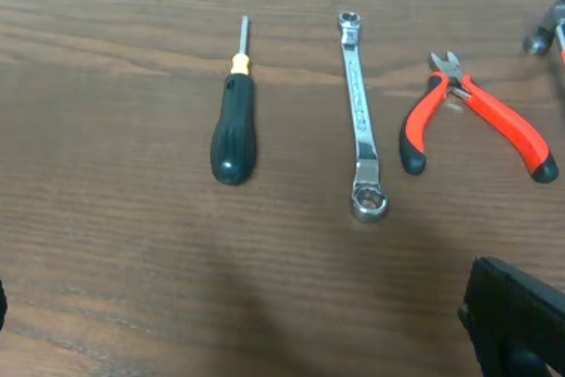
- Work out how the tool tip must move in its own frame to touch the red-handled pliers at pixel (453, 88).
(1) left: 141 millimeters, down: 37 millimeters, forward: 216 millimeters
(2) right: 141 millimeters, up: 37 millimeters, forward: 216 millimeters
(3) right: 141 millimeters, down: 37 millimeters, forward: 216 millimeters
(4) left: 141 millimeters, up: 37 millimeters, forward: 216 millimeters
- 3
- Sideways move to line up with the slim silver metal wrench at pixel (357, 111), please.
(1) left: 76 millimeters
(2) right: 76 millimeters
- 2
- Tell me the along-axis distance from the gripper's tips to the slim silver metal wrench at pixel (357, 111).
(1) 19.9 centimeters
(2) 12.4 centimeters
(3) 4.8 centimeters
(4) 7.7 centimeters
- 1
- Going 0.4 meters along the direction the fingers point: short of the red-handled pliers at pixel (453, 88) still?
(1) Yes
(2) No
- 2
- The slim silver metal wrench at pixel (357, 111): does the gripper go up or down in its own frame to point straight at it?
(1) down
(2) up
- 1
